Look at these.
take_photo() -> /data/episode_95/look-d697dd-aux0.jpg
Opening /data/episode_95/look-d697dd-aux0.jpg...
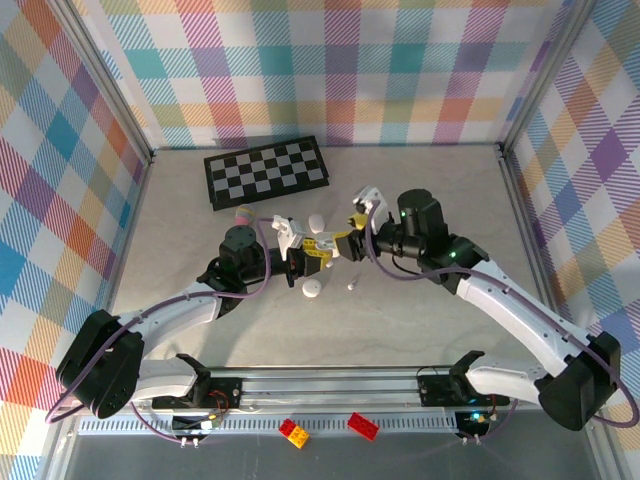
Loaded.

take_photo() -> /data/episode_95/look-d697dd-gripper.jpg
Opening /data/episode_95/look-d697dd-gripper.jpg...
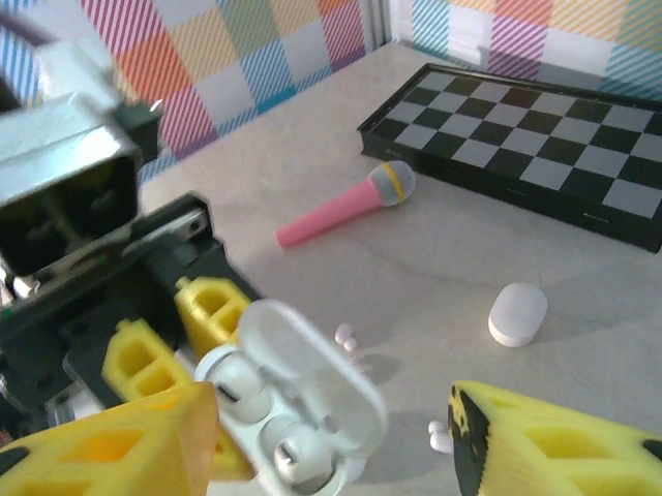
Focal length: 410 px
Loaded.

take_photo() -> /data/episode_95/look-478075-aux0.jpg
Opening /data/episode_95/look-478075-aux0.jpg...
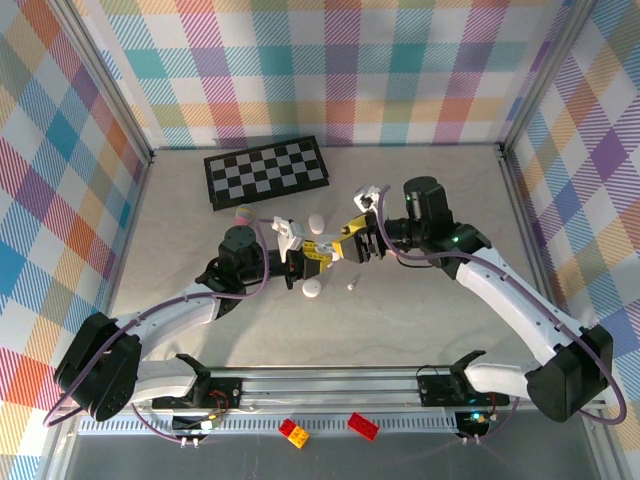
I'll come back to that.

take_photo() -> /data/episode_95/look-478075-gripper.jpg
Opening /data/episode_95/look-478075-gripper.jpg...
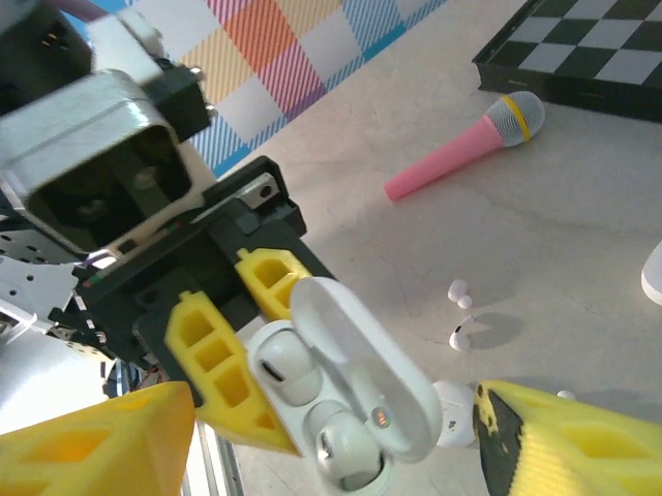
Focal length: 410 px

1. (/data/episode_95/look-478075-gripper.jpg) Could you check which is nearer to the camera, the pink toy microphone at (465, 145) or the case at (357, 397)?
case
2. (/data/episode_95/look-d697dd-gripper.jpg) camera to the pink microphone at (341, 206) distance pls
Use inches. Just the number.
18.8
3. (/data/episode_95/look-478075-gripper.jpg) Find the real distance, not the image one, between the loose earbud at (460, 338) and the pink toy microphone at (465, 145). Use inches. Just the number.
8.1
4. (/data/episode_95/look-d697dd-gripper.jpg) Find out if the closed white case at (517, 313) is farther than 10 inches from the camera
yes
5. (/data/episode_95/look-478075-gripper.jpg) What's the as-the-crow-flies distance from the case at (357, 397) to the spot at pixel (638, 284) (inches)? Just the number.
11.8
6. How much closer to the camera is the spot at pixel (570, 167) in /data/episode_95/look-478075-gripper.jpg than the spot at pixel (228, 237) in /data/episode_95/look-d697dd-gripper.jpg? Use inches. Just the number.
5.5
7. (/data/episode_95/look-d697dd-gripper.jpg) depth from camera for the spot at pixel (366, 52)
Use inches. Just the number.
32.5
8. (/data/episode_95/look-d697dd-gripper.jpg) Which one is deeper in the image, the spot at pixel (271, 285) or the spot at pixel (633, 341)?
spot at pixel (271, 285)
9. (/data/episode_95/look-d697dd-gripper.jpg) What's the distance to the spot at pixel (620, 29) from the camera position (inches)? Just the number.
18.5
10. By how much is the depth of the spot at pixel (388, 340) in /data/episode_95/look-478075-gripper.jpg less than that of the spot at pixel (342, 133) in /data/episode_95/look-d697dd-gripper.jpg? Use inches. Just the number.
19.8
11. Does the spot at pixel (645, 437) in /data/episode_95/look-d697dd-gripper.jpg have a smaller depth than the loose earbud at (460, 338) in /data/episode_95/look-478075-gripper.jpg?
yes
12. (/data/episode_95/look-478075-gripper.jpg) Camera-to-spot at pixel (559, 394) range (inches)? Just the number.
11.3
